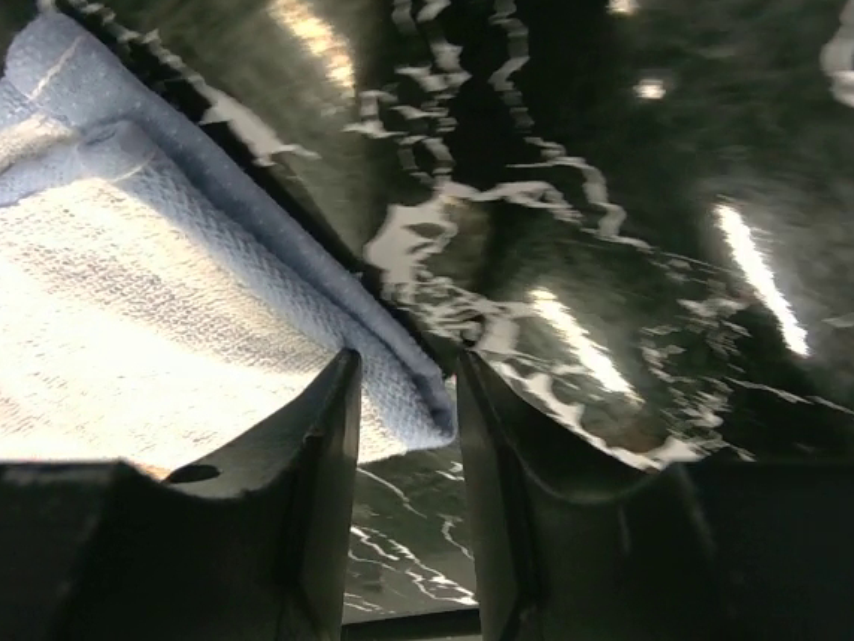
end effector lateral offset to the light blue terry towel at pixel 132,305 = Left: 6.5 cm
